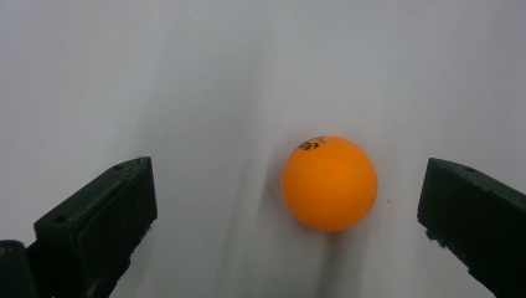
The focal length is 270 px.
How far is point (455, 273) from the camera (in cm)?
12.5
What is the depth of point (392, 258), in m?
0.13
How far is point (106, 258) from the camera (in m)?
0.06
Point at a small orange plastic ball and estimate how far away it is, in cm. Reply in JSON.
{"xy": [330, 183], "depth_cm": 10.3}
